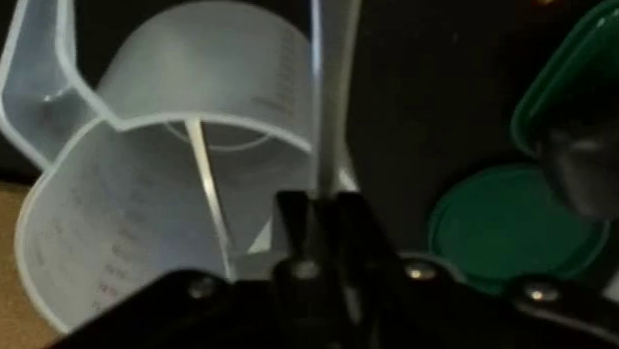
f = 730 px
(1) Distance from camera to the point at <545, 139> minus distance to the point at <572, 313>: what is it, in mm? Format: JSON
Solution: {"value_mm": 218}
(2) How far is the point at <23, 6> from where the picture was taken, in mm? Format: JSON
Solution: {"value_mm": 239}
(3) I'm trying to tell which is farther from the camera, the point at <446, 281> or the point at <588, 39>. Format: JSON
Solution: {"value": "point at <588, 39>"}
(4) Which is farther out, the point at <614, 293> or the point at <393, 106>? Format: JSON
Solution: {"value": "point at <614, 293>"}
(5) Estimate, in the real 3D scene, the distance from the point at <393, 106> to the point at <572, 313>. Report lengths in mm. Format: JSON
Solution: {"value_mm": 240}
